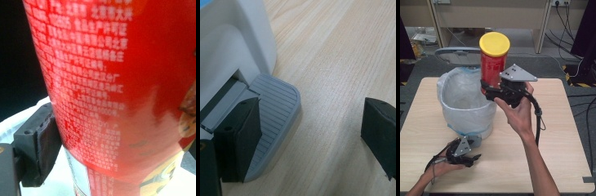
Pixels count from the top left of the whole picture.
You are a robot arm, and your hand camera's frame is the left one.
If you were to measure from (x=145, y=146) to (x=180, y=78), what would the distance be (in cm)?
2.6

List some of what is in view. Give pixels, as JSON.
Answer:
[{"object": "can", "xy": [137, 73]}]

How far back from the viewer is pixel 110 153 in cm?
6.0

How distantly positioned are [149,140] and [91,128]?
19 mm

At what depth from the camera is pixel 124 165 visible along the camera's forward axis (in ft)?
0.21

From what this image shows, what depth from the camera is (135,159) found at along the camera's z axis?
61 millimetres

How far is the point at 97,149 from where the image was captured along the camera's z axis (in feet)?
0.20

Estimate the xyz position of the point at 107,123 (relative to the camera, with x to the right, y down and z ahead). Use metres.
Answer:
(0.003, 0.008, 0.053)

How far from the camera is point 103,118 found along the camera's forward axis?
5.2 centimetres

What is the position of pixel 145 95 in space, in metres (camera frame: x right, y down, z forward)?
(0.012, -0.001, 0.045)

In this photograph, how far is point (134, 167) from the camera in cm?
6.4

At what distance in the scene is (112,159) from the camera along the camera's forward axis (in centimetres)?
6.2

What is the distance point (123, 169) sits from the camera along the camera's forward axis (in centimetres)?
6.5
